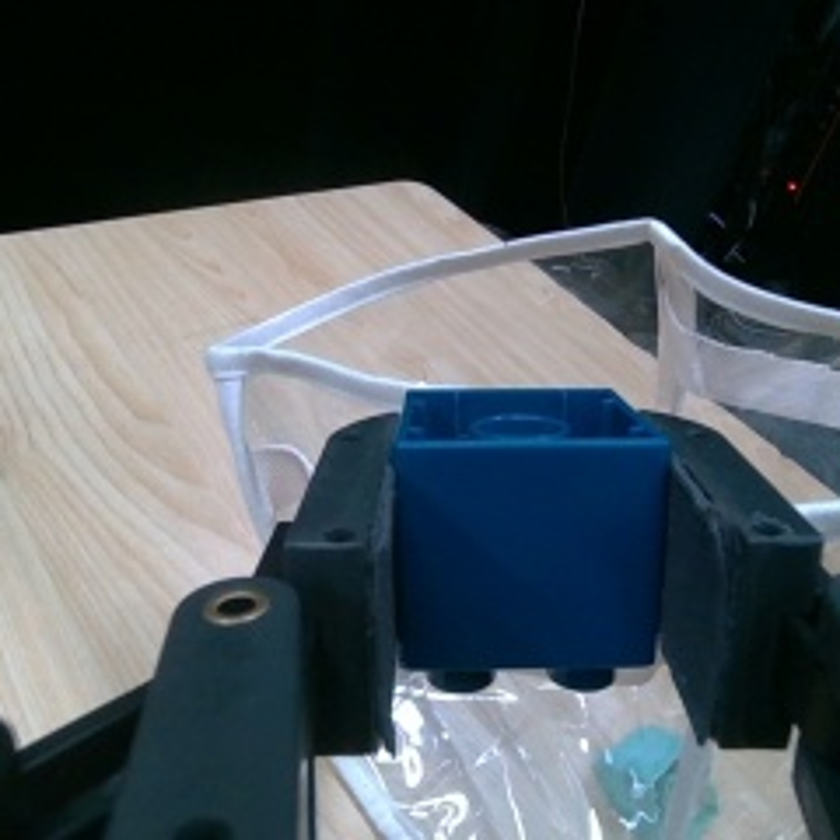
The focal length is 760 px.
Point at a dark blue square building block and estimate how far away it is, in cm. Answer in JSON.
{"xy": [533, 467], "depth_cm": 8.8}
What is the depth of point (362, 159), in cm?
166.2
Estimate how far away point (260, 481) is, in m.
0.261
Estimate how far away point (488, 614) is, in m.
0.092
